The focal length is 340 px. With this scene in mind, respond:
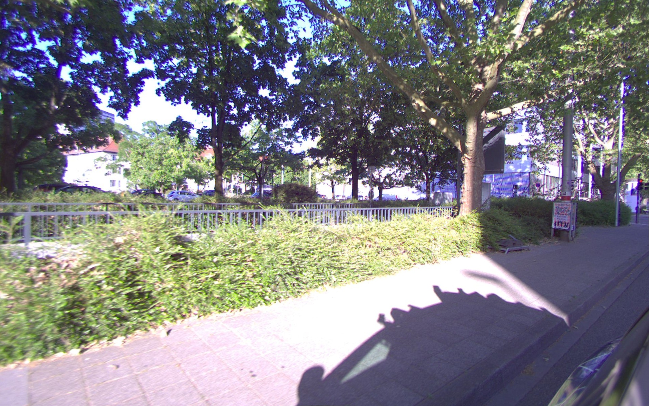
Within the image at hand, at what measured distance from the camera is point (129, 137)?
65.9 meters

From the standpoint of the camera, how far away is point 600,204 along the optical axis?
2056cm

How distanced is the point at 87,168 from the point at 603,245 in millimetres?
88176

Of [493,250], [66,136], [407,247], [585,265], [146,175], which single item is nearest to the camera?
[407,247]

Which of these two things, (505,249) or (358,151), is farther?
(358,151)

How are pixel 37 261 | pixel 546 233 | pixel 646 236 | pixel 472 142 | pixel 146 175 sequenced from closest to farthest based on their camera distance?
1. pixel 37 261
2. pixel 472 142
3. pixel 546 233
4. pixel 646 236
5. pixel 146 175

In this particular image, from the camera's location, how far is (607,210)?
20.2 m

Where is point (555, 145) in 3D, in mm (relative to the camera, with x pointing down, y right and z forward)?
(-4003, 18205, 25999)

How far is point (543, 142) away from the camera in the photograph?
26.5 m

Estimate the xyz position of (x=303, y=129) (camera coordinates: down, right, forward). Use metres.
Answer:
(-4.61, -1.16, 23.26)

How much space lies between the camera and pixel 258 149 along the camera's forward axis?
26271 mm

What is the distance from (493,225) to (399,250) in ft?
11.9

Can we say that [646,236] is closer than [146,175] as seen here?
Yes

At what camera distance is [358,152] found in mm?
20952

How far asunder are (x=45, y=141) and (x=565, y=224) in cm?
2543

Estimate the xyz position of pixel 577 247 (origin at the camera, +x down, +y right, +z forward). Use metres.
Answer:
(1.29, 7.18, 9.37)

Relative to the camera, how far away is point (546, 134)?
26243mm

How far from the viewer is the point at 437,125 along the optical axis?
9.97 meters

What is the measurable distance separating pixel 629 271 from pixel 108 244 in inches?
368

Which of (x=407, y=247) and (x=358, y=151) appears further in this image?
(x=358, y=151)

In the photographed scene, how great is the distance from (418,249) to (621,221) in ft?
66.6

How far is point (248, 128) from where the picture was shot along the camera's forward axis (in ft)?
94.0

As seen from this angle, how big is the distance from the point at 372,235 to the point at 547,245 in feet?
21.5
